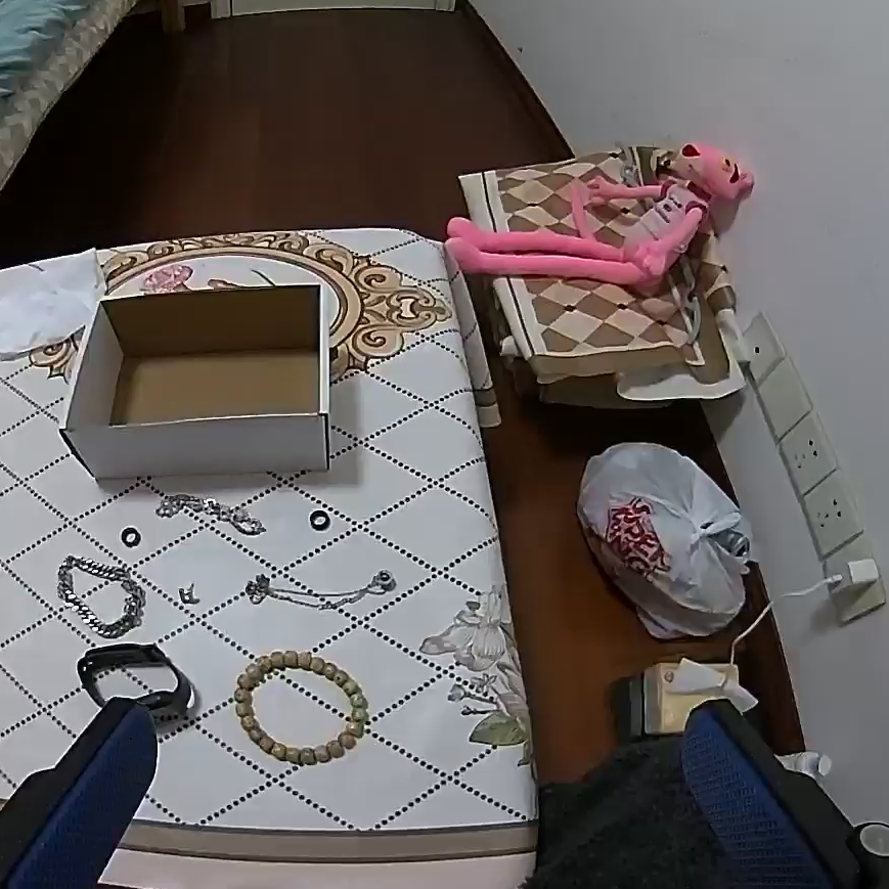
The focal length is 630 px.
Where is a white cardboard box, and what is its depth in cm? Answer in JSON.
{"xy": [187, 380], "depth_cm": 46.1}
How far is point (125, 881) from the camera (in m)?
0.309
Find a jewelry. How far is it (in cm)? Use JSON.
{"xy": [278, 661], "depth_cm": 37.7}
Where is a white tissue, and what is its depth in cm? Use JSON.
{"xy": [45, 301], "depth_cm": 48.0}
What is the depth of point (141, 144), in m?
1.290
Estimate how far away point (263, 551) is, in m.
0.412
